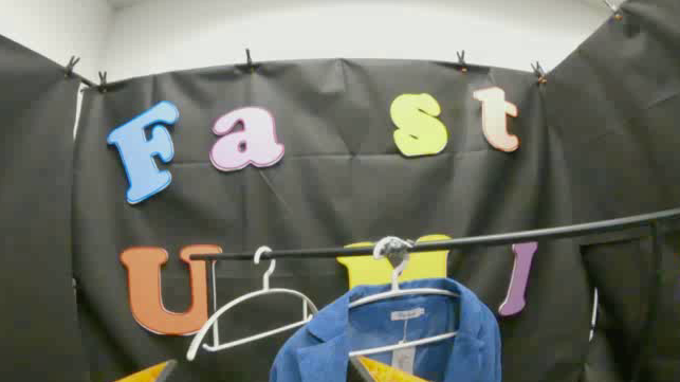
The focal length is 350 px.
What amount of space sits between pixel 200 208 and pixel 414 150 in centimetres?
66.4

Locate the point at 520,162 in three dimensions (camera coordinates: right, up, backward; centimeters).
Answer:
(61.2, 11.7, -101.6)

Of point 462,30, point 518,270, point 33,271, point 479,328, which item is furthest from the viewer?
point 462,30

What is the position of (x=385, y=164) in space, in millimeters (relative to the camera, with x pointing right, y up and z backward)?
(138, 90, -1004)

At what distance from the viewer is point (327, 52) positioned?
3.766 feet

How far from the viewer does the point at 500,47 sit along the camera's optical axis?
4.525 feet

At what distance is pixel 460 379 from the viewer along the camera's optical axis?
424mm

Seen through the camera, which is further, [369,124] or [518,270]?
[369,124]

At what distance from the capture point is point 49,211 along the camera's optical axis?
2.228ft

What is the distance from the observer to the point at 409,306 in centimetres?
48.2

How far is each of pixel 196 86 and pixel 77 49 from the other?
106.7cm

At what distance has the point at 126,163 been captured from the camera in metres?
0.88

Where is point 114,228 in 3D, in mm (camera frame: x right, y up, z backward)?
(-651, -115, -820)

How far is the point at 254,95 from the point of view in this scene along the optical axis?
3.353 feet

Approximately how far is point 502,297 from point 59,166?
4.536 ft

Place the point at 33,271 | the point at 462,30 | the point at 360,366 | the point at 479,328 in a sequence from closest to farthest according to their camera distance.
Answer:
the point at 360,366
the point at 479,328
the point at 33,271
the point at 462,30

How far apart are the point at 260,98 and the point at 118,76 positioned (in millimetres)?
558

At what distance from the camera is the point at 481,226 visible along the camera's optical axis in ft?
3.08

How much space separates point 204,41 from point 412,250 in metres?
1.62

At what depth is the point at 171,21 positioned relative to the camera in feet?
5.05

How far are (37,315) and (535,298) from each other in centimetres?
140.1

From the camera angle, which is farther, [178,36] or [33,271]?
[178,36]

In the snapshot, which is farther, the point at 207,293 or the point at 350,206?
the point at 350,206
